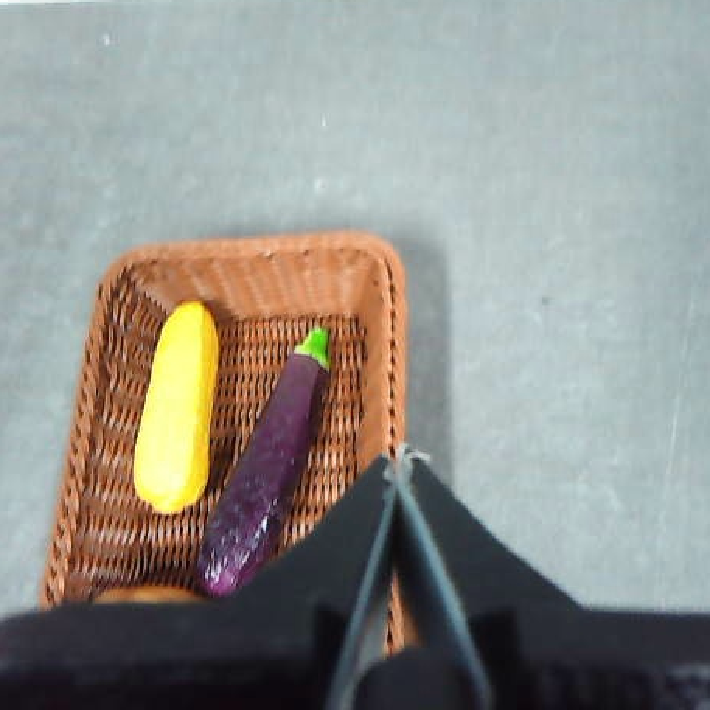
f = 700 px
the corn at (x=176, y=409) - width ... 4cm
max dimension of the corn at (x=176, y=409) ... 13cm
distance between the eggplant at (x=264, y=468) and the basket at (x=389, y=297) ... 12cm
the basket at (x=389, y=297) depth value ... 41cm
